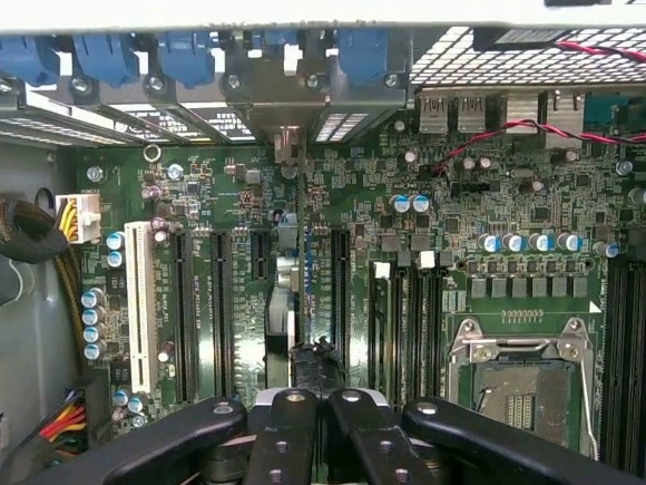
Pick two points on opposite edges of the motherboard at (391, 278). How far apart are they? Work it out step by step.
Real size ≈ 27.4 cm
Endpoints: (83, 264), (608, 289)
Apparent size = sqrt((608 - 83)^2 + (289 - 264)^2) = 526 px
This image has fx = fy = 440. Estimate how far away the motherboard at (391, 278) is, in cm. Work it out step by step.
Depth = focal length * real size / apparent size = 440 * 27.4 / 526 = 22.9 cm
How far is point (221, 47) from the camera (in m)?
0.111
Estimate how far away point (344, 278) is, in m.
0.225
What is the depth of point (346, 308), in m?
0.226
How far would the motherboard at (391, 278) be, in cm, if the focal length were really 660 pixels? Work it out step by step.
Depth = focal length * real size / apparent size = 660 * 27.4 / 526 = 34.4 cm
